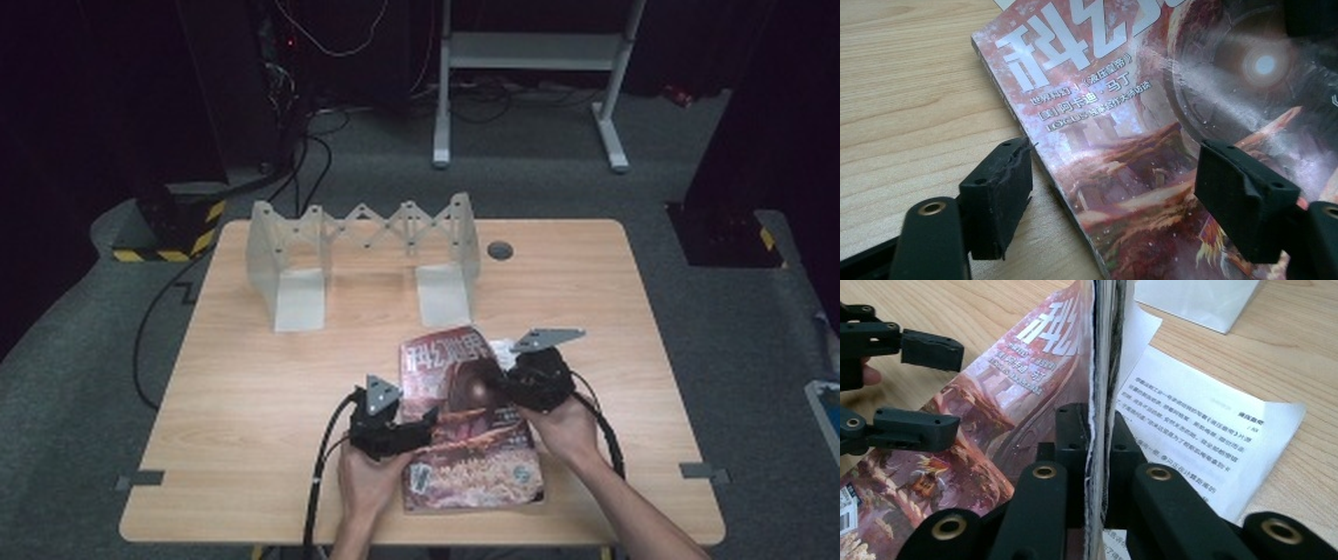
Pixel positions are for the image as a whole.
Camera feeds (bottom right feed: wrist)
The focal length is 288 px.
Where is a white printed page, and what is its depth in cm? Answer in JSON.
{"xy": [1192, 419], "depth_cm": 17.0}
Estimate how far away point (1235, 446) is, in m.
0.16
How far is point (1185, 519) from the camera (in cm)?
5.6
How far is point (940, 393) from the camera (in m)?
0.20
